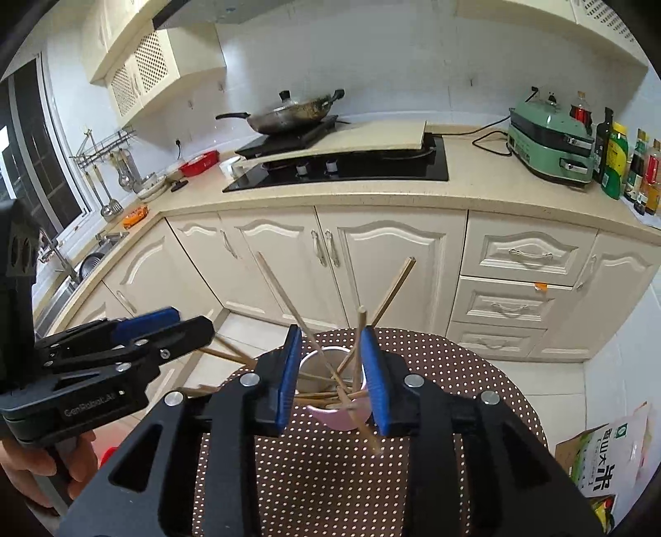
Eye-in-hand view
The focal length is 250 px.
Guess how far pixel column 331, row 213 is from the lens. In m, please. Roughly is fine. 0.68 m
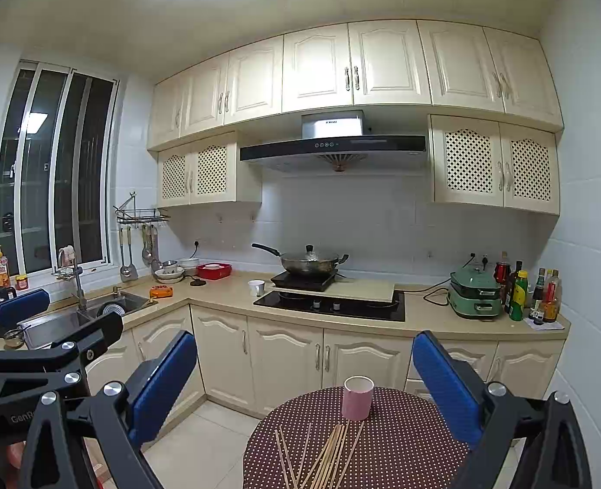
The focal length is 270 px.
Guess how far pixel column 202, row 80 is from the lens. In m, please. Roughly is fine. 1.41 m
